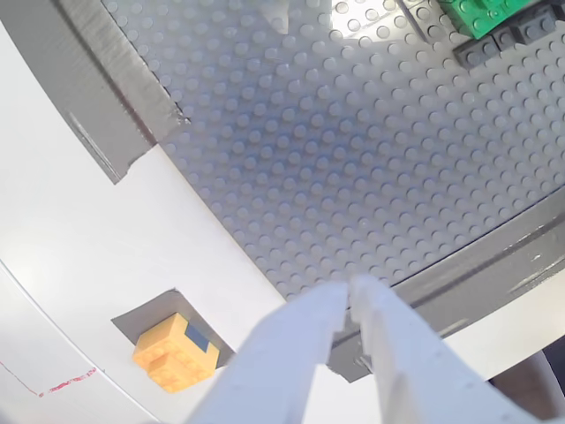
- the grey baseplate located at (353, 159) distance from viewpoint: 19.7 cm
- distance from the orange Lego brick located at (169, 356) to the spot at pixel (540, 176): 19.6 cm
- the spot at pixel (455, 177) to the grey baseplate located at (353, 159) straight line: 4.5 cm
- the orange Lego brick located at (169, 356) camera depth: 21.7 cm
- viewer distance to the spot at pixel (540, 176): 19.6 cm
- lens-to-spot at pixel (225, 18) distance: 17.3 cm
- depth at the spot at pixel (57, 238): 21.5 cm
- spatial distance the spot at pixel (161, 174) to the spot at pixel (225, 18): 7.3 cm
